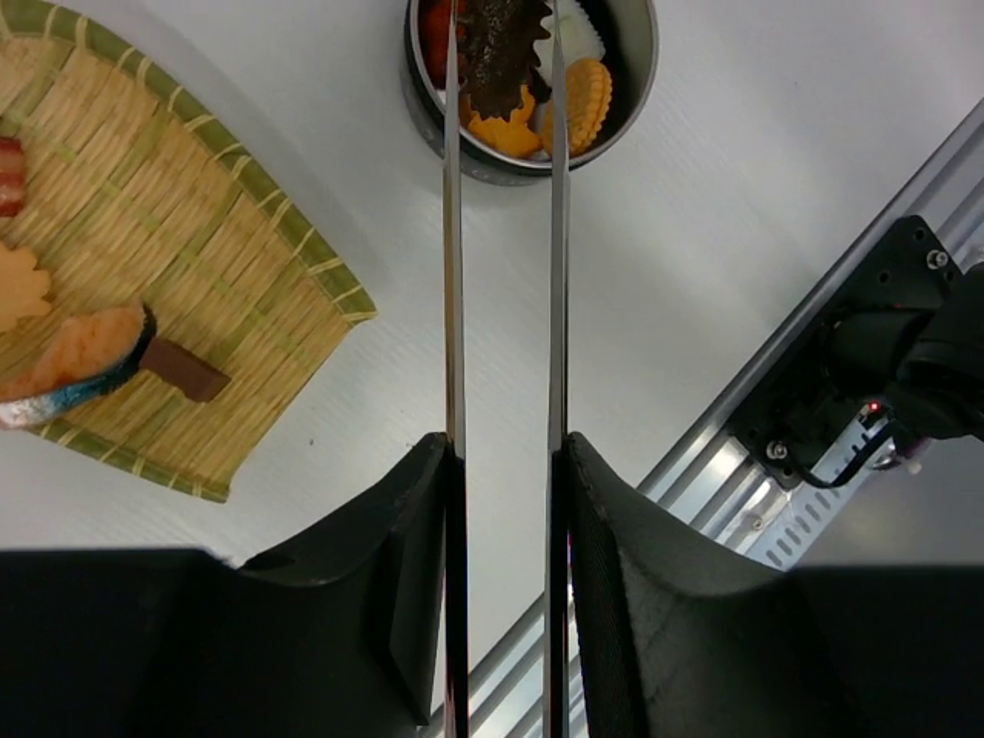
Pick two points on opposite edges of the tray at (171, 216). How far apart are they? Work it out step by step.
Real span ≈ 14.9 cm
Opposite edges: (11, 376), (217, 121)
Span in pixels = √((217 − 11)² + (376 − 121)²) = 328 px
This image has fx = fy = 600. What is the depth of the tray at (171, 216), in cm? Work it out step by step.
Depth = focal length × real span / span in pixels = 600 × 14.9 / 328 = 27.3 cm
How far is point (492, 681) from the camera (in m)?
0.379
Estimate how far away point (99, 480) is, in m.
0.307
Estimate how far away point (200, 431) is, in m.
0.294
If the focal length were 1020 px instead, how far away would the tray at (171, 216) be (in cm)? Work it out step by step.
Depth = focal length × real span / span in pixels = 1020 × 14.9 / 328 = 46.3 cm
